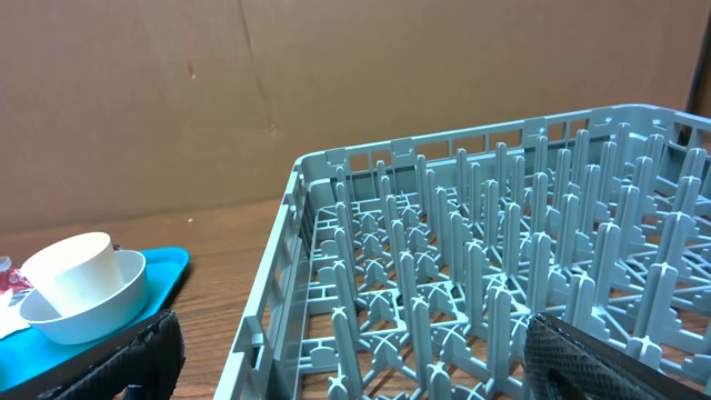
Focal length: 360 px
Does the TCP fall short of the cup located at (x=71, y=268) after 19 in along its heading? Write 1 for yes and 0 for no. 0
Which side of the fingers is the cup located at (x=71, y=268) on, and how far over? 10.8 in to the left
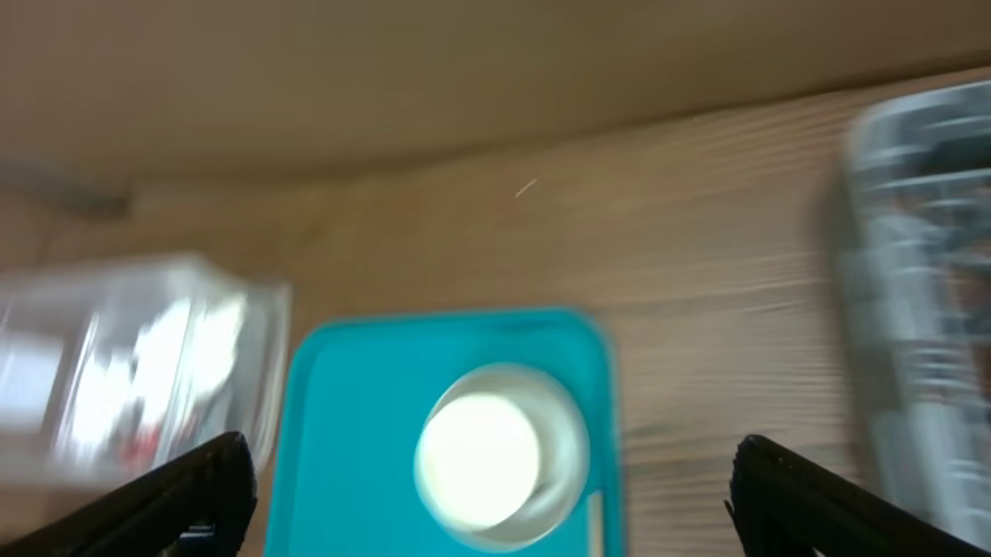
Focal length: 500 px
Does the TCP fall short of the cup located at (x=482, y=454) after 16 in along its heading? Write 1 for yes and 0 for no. 0
